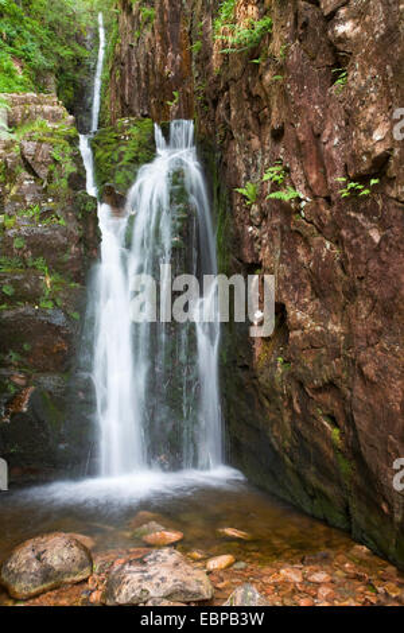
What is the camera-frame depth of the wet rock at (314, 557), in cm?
425.0
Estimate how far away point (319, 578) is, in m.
3.863
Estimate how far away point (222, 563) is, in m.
4.148
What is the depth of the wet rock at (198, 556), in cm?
435.5
